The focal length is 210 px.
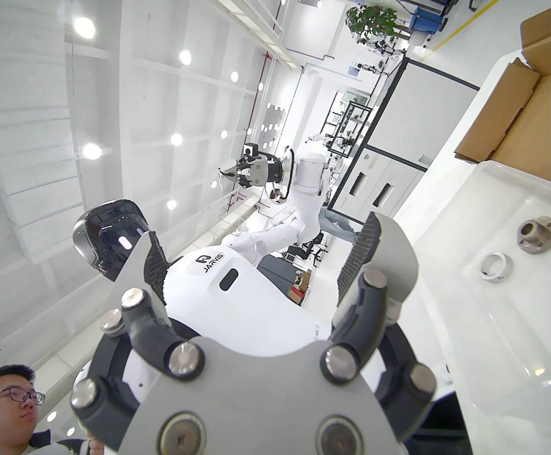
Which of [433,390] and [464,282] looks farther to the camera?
[464,282]

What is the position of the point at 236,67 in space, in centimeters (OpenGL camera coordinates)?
(-73.6, 403.3, -537.3)

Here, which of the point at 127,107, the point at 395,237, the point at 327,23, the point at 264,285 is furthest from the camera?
the point at 327,23

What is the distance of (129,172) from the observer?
13.729ft

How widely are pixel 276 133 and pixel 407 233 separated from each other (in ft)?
22.08

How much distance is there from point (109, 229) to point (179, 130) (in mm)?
5007

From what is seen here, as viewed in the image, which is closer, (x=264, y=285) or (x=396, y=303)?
(x=396, y=303)

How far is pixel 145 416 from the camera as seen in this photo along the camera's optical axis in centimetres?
4.8

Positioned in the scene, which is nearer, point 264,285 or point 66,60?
point 264,285

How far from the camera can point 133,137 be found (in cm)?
393.5

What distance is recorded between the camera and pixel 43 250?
3629 millimetres

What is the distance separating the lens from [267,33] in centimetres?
495.8

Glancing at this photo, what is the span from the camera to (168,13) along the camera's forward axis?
3.40 metres

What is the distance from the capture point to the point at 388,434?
4.4cm

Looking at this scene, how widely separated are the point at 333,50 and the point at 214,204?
18.602 ft

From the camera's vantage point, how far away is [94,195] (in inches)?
157.71

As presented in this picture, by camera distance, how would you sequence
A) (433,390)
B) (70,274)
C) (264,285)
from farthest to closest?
1. (70,274)
2. (264,285)
3. (433,390)

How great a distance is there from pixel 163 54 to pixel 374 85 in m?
5.08

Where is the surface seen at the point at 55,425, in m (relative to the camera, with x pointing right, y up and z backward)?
(-4.066, -4.026, -3.533)

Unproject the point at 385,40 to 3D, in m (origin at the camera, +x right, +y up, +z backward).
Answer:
(2.663, 3.923, -4.199)

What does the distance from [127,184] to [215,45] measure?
144.21 inches

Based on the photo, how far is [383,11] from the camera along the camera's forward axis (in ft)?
11.94

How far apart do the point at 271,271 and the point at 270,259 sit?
331 mm
